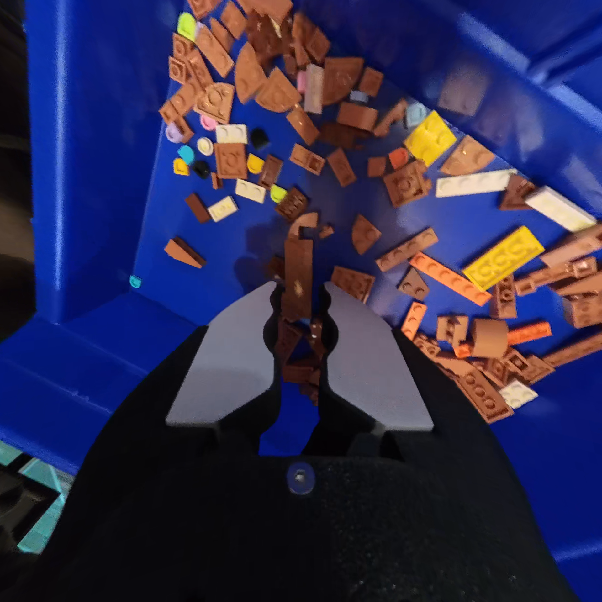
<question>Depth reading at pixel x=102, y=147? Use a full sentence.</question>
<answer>The depth of pixel x=102, y=147 is 11.5 cm.</answer>
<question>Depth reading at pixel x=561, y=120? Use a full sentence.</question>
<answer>The depth of pixel x=561, y=120 is 7.4 cm.</answer>
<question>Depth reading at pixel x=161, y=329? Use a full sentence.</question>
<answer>The depth of pixel x=161, y=329 is 17.8 cm.</answer>
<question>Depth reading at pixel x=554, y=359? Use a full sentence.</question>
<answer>The depth of pixel x=554, y=359 is 14.8 cm.</answer>
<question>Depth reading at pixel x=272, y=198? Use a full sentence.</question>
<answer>The depth of pixel x=272, y=198 is 13.8 cm.</answer>
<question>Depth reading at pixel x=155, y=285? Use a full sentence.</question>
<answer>The depth of pixel x=155, y=285 is 18.3 cm.</answer>
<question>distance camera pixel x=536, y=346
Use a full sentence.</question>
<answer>The estimated depth of pixel x=536, y=346 from the camera is 15.0 cm.</answer>
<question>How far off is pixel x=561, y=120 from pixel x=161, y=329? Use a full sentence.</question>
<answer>Measured point to point, pixel x=161, y=329 and pixel x=561, y=120 are 21.6 cm apart.</answer>
